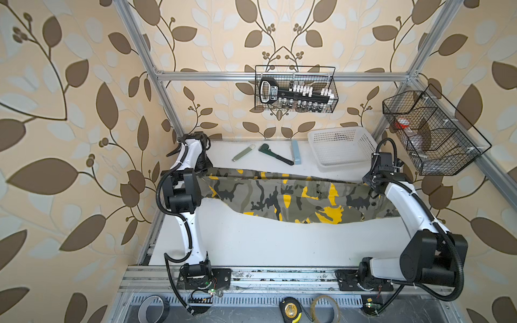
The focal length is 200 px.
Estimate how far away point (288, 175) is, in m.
1.057
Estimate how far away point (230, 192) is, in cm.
95.3
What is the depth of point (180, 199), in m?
0.584
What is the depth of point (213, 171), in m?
1.086
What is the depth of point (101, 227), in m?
0.659
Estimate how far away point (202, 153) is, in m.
0.811
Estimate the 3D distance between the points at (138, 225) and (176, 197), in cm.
41.9
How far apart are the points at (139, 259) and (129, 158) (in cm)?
44.0
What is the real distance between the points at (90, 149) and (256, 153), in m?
0.735
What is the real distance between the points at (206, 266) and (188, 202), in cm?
25.6
